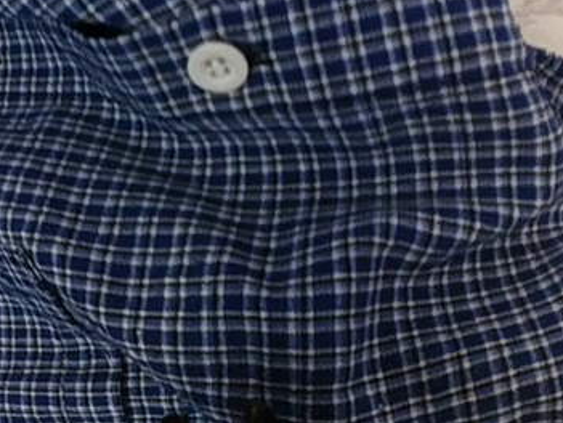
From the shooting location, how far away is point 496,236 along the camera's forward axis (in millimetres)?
114

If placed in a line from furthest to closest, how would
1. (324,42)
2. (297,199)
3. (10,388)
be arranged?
(10,388) > (297,199) > (324,42)

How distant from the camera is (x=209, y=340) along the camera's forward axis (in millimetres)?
120

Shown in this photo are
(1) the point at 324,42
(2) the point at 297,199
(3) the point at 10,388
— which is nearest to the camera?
(1) the point at 324,42

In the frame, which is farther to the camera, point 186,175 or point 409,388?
point 186,175

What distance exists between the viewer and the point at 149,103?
12.2 centimetres

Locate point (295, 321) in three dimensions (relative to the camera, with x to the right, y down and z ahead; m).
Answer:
(0.003, 0.024, 0.121)

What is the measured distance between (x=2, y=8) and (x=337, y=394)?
117 millimetres

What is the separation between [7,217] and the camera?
12.4 centimetres

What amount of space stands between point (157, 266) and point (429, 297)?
0.060 meters

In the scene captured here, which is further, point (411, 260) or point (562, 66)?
point (562, 66)

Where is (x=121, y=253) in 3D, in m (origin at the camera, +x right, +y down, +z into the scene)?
(-0.036, 0.010, 0.122)

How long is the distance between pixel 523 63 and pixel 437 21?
21 millimetres

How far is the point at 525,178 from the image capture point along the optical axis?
109mm

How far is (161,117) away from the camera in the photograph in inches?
4.99

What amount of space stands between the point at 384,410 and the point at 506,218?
0.047 metres

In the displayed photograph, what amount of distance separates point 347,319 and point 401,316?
0.039ft

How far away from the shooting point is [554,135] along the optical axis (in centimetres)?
10.8

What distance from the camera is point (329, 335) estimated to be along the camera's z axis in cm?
11.9

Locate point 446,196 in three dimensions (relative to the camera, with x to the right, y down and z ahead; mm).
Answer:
(35, -3, 113)

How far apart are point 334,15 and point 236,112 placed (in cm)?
3.1

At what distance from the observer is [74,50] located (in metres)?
0.127

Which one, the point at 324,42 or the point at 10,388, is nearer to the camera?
the point at 324,42
